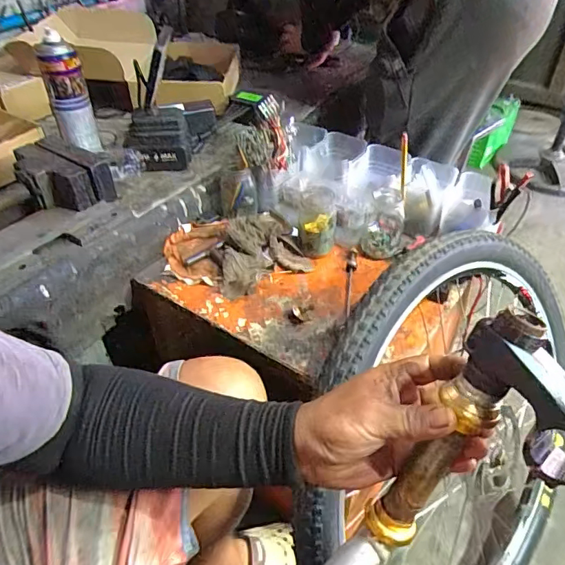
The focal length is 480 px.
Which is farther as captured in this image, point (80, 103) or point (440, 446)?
point (80, 103)

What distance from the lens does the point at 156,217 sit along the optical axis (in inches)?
31.22

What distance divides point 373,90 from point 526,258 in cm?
45.0

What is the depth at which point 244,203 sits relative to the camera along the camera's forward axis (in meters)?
0.874

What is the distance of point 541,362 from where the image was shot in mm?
321

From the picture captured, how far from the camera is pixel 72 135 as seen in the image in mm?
850

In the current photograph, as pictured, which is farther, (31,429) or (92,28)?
(92,28)

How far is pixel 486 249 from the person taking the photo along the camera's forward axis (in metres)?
0.695

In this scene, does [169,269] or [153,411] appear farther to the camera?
[169,269]

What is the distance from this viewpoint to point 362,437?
1.178 feet

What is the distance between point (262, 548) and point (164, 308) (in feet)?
1.435

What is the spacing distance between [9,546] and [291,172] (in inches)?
27.02

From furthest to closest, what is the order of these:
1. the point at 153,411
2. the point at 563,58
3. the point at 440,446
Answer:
the point at 563,58
the point at 153,411
the point at 440,446

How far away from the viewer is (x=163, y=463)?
429 millimetres

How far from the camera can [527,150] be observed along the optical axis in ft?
6.551

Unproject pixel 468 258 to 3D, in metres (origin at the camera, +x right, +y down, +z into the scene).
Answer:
(0.262, -0.033, 0.676)

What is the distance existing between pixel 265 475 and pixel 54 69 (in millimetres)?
709

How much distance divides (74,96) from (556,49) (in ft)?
7.264

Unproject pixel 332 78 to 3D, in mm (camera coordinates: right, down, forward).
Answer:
(131, -535, 1263)

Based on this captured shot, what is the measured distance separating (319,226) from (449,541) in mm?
637

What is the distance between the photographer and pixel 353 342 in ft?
1.824

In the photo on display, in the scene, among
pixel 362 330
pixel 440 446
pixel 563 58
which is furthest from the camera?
pixel 563 58

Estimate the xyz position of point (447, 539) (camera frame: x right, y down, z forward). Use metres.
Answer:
(0.308, 0.478, 0.896)
